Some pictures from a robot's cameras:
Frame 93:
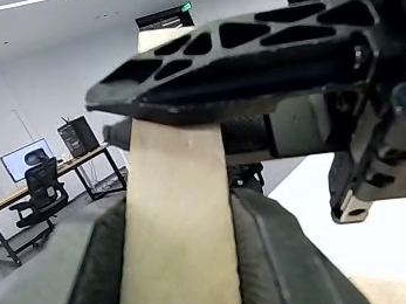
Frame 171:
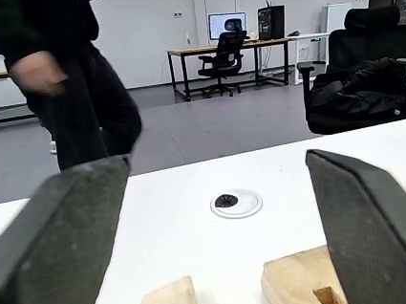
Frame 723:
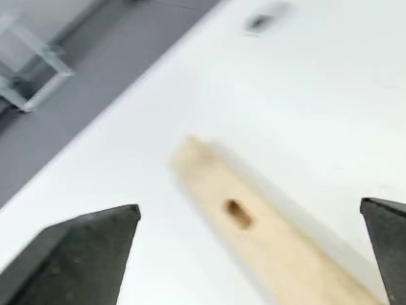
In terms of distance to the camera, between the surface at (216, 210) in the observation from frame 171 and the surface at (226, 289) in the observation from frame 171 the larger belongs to the surface at (216, 210) in the observation from frame 171.
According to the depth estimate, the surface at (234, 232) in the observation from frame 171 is 0.31 m from the camera.
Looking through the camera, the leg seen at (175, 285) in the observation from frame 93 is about 0.07 m away.
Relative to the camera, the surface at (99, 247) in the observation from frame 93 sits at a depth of 0.07 m.
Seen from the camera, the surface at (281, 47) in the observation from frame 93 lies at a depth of 0.10 m.
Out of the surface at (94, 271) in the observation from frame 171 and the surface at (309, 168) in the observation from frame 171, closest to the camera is the surface at (94, 271) in the observation from frame 171.
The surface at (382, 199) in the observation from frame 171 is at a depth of 0.06 m.
